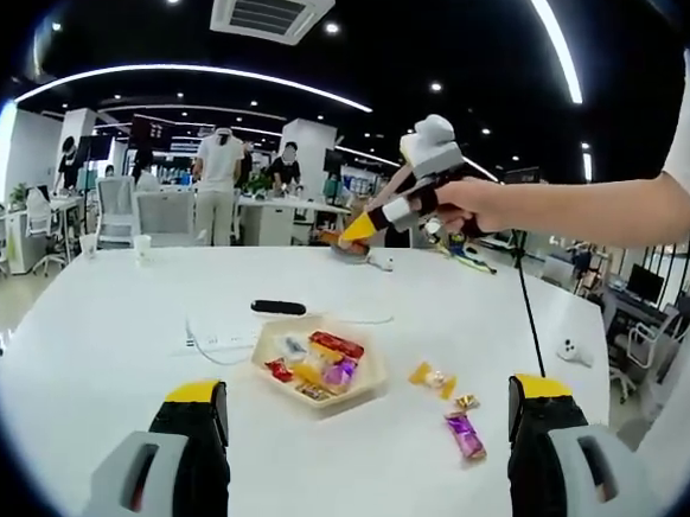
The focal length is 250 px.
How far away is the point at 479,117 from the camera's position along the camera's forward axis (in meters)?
3.553

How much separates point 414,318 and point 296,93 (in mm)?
5375

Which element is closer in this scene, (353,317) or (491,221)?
(491,221)

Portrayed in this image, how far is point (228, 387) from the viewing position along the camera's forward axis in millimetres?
286

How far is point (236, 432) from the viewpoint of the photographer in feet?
0.721

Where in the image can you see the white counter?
[117,329]

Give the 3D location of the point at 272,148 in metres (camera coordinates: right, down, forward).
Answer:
(-1.986, -2.928, 6.085)

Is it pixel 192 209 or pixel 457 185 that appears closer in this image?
pixel 457 185

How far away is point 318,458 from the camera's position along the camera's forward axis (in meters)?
0.211

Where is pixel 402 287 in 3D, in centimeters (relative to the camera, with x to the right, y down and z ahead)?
(18.5, 9.4, 79.3)

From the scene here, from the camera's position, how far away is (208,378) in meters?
0.289

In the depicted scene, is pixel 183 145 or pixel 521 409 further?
pixel 183 145

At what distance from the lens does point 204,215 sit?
199.1cm

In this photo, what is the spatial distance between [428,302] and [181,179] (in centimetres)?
625.9

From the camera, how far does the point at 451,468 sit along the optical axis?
0.649 feet

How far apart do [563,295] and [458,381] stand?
49.25 inches

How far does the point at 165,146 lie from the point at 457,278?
9.617 feet

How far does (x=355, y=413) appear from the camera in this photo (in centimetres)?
28.8
